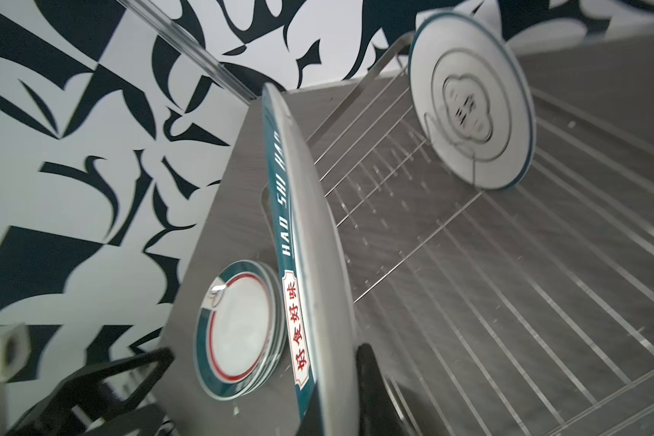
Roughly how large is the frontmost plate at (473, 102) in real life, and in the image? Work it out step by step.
True size ≈ 16.6 cm
Opposite edges: (437, 14), (507, 186)
Size in the image = √((507 − 437)² + (186 − 14)²) = 186 px
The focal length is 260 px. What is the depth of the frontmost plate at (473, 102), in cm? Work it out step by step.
Depth = focal length × true size / size in the image = 260 × 16.6 / 186 = 23.2 cm
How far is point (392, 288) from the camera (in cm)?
35.6
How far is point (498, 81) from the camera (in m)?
0.21
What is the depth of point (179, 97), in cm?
64.5
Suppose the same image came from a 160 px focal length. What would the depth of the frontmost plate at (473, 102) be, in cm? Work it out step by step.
Depth = focal length × true size / size in the image = 160 × 16.6 / 186 = 14.3 cm
